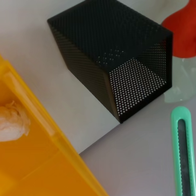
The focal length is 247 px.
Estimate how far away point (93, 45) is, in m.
0.217
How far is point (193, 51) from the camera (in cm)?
35.9
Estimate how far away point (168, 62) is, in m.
0.243
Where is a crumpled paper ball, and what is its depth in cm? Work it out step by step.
Position in the image: (8, 121)
Edge pixels: (11, 100), (11, 140)
Size in the image = 140 - 100 = 40 px
Real size ≈ 4.5 cm
Distance = focal length · real size / size in the image = 247 · 4.5 / 40 = 27.8 cm
